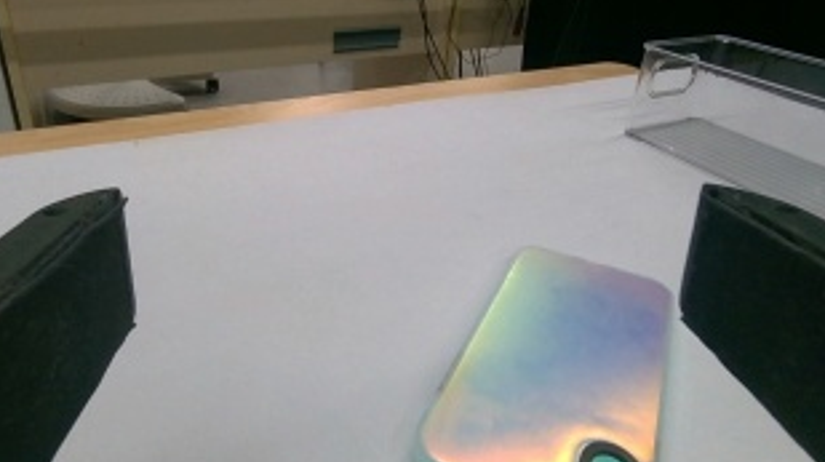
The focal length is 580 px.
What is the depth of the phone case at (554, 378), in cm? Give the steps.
Real span ≈ 8.1 cm
Opposite edges: (456, 365), (662, 393)
Apparent span = √((662 − 456)² + (393 − 365)²) = 208 px
Depth = focal length × real span ÷ apparent span = 580 × 8.1 ÷ 208 = 22.6 cm
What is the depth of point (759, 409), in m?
0.221
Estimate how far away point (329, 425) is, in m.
0.207
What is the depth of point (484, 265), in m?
0.298
